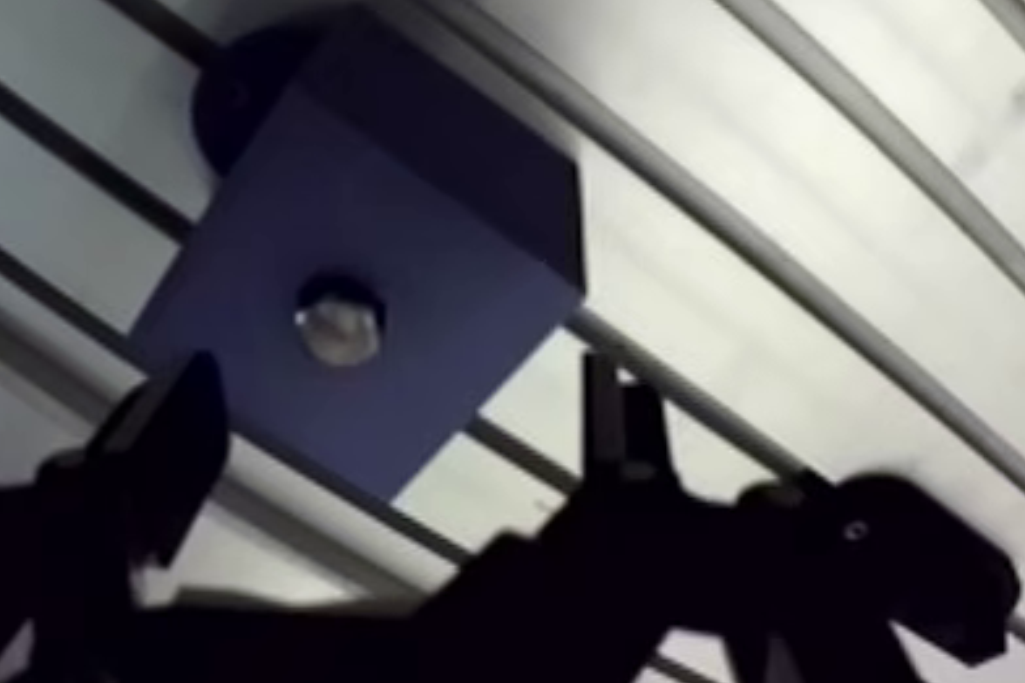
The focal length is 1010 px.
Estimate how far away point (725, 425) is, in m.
0.32
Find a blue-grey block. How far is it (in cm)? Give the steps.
Position in the image: (393, 187)
Edge pixels: (233, 171), (511, 371)
Size in the image = √((511 - 233)² + (371 - 171)²) = 342 px
Real size ≈ 7.3 cm
Distance from the camera = focal length · real size / size in the image = 1010 · 7.3 / 342 = 21.6 cm
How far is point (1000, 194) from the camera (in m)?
0.28
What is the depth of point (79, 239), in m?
0.28
